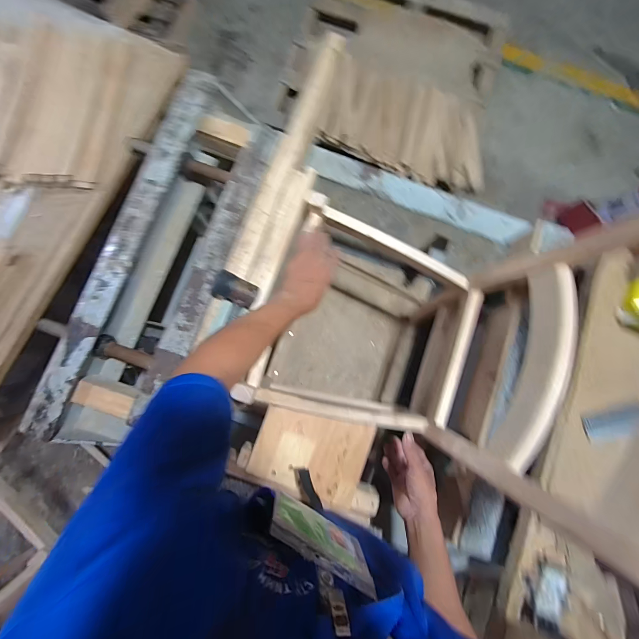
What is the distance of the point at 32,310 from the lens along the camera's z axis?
70.8 centimetres

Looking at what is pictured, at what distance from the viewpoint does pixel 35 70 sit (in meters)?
0.694

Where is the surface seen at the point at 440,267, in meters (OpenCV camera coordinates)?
(0.270, -0.116, 0.698)

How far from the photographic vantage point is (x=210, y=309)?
0.636 metres

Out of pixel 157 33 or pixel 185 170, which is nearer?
pixel 185 170

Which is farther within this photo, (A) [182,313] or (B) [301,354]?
(B) [301,354]

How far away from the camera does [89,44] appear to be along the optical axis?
71.6 centimetres

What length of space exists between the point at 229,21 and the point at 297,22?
0.355 meters

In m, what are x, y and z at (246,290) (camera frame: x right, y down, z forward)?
(-0.142, -0.056, 0.607)

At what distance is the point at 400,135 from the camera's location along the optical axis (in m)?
1.447

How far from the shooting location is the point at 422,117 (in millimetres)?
1452

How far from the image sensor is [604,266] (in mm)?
632

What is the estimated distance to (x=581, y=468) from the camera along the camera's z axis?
1.897 ft

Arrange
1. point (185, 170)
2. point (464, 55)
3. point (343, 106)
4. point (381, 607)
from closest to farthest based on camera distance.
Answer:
point (381, 607), point (185, 170), point (343, 106), point (464, 55)

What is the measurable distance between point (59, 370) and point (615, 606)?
1.117 meters

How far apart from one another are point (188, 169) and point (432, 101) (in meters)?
1.307

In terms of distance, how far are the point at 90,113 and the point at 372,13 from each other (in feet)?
5.445

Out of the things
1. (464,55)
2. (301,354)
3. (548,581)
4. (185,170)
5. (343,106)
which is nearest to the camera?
(548,581)

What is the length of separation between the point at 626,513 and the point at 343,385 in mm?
929

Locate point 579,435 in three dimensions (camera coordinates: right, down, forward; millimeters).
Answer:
(487, 217, 587)

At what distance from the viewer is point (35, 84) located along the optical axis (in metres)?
0.694

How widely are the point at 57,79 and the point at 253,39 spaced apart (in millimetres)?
1360

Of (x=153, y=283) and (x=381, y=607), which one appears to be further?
(x=153, y=283)
